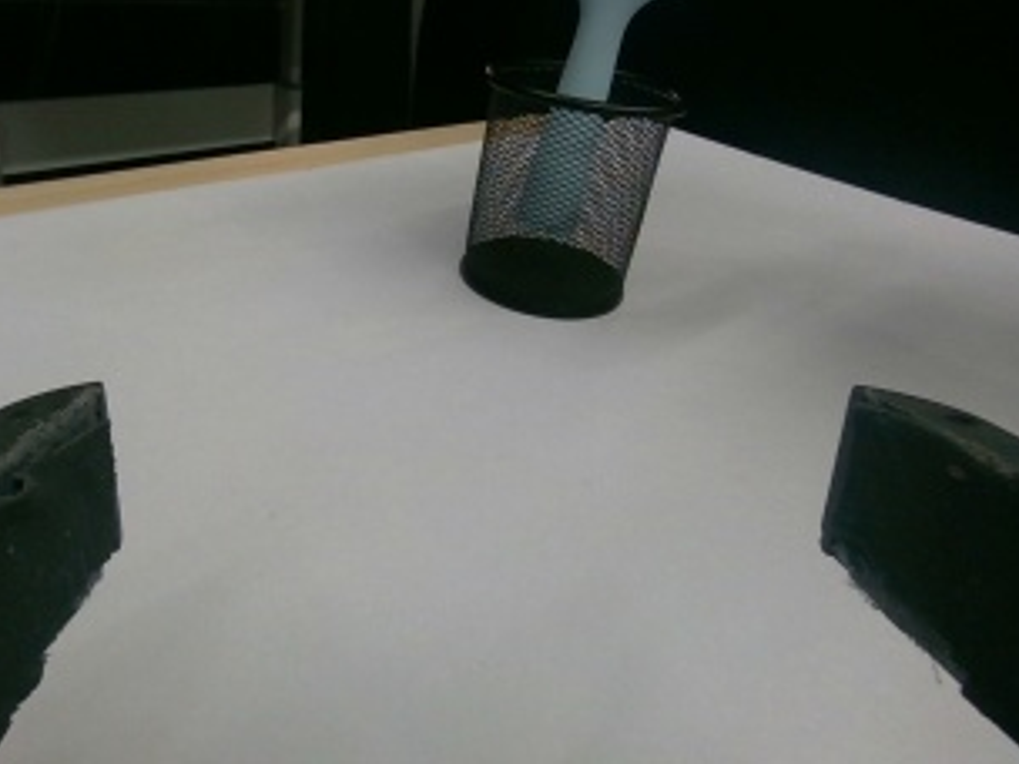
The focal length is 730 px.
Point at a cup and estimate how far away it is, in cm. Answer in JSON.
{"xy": [571, 155], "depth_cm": 30.6}
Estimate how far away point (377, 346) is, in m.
0.30
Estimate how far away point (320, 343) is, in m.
0.30
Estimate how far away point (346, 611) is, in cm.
19.3
